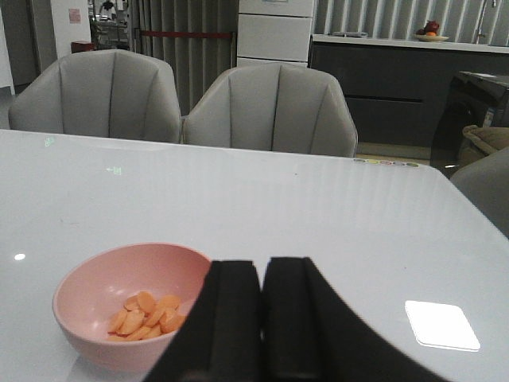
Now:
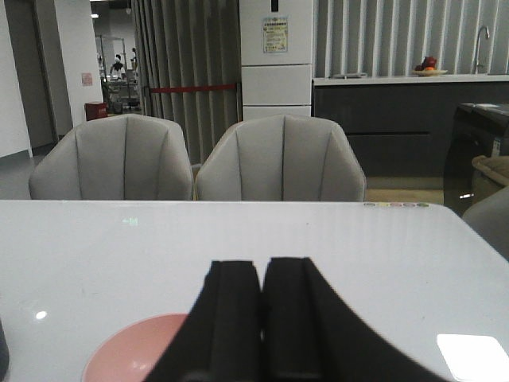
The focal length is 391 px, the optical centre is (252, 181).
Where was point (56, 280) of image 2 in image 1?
[33, 207]
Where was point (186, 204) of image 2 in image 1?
[174, 147]
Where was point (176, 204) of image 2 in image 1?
[162, 145]
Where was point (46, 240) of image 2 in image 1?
[25, 169]
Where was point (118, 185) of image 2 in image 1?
[102, 122]
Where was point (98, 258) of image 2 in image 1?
[78, 189]
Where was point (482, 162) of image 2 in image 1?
[472, 132]
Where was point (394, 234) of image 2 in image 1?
[382, 189]
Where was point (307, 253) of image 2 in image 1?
[293, 200]
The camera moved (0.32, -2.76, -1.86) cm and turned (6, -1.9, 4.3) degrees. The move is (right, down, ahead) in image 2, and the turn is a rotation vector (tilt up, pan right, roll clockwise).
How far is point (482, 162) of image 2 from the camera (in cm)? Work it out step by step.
In image 1: (472, 132)
Lens distortion: small
With the camera's turn undone = (472, 132) rotated by (-6, 1.9, -4.3) degrees = (484, 156)
Disparity in y = 156 - 162 = -6 px, too small to triangulate
Estimated depth ≈ 157.7 cm
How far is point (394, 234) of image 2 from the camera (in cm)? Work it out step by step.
In image 1: (382, 189)
Lens distortion: small
With the camera's turn undone = (382, 189) rotated by (-6, 1.9, -4.3) degrees = (399, 220)
Disparity in y = 220 - 234 = -14 px
Pixels from centre = 220 - 181 = 39 px
Depth = (focal length · move down - pixels from centre · move ahead) / disparity = (391 · (-2.76) - 39 · (-1.86)) / (-14) = (-1079.16 - (-72.54)) / (-14) = -1006.62 / (-14) = 71.9 cm
